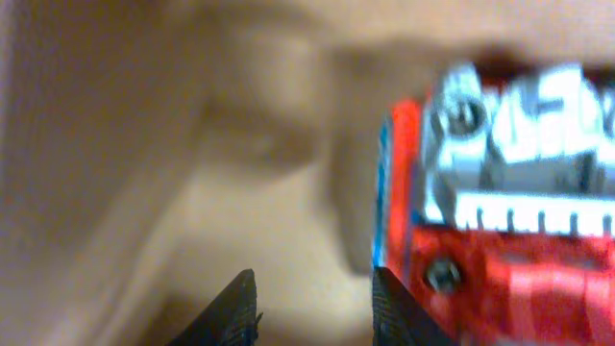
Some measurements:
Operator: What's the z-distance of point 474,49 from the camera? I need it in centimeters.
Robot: 13.3 centimeters
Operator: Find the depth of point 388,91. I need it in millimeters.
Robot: 139 millimeters
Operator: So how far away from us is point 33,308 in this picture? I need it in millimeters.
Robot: 180 millimeters
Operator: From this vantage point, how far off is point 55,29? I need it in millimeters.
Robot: 160 millimeters
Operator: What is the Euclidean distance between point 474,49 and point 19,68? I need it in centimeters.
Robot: 22.7 centimeters
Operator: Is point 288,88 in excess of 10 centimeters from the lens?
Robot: yes
